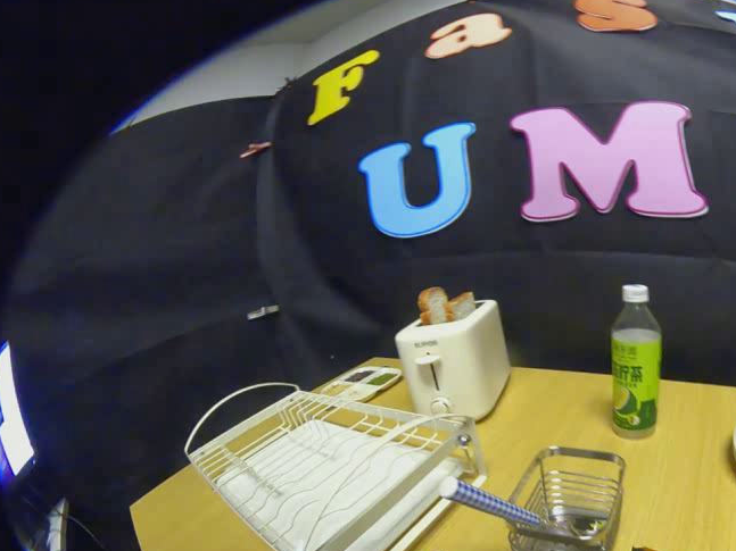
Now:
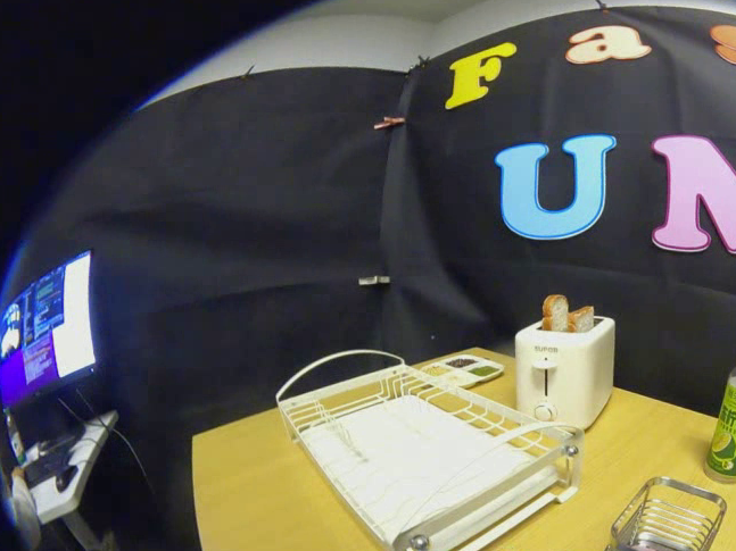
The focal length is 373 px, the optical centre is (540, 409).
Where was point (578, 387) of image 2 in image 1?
[466, 375]
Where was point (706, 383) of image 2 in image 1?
[602, 344]
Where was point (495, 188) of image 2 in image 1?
[363, 194]
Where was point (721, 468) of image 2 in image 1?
[629, 425]
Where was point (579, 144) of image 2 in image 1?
[439, 136]
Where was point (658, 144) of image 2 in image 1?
[515, 122]
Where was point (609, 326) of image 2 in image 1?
[489, 308]
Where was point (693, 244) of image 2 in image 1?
[562, 212]
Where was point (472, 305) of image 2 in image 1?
[362, 315]
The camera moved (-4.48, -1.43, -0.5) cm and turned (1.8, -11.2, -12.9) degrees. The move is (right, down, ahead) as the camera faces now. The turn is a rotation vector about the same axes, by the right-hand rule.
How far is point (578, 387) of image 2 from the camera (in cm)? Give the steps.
In image 1: (466, 375)
Lens distortion: small
Without the rotation = (466, 375) rotated by (-1.8, 11.2, 12.9) degrees = (547, 380)
Shift in x = 547 − 578 = -31 px
Pixels from centre = 547 − 540 = 7 px
Depth = (focal length × move right − pixels from centre × move ahead) ÷ shift = (373 × (-4.48) − 7 × (-0.5)) ÷ (-31) = (-1671.04 − (-3.5)) ÷ (-31) = -1667.54 ÷ (-31) = 53.8 cm
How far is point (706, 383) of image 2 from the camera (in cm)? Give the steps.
In image 1: (602, 344)
Lens distortion: too large to triangulate
Estimated depth ≈ 68.9 cm
